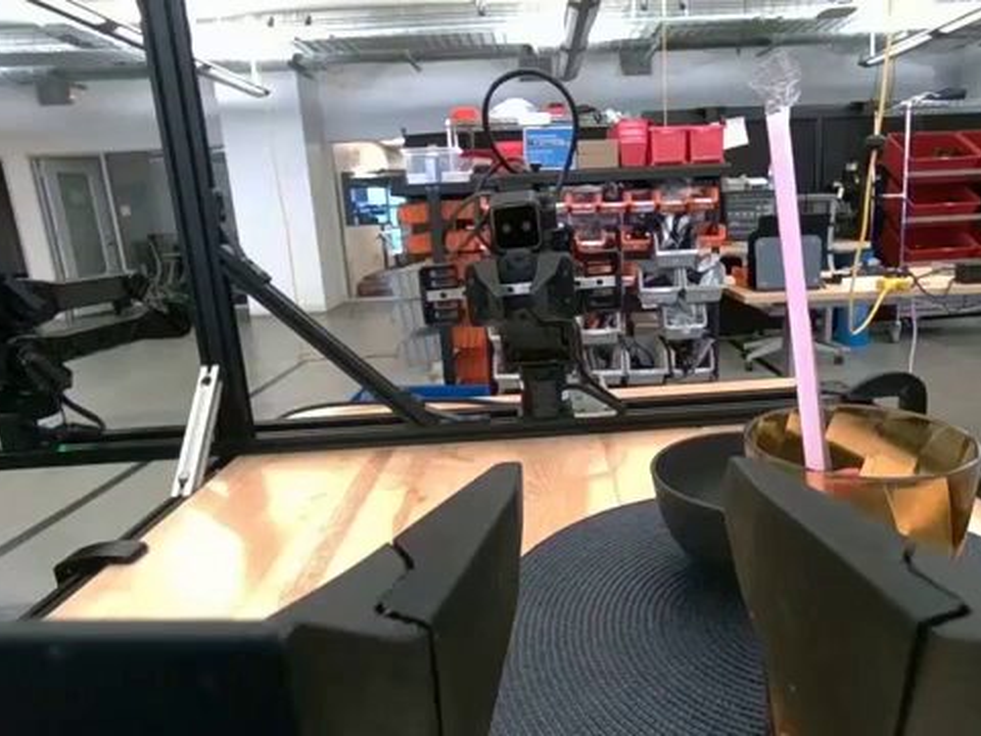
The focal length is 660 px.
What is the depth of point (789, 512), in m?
0.083
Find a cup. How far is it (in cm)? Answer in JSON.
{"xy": [904, 458], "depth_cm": 29.1}
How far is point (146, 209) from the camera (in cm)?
520.0
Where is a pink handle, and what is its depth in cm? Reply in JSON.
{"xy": [781, 133], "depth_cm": 21.0}
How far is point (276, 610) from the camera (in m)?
0.450
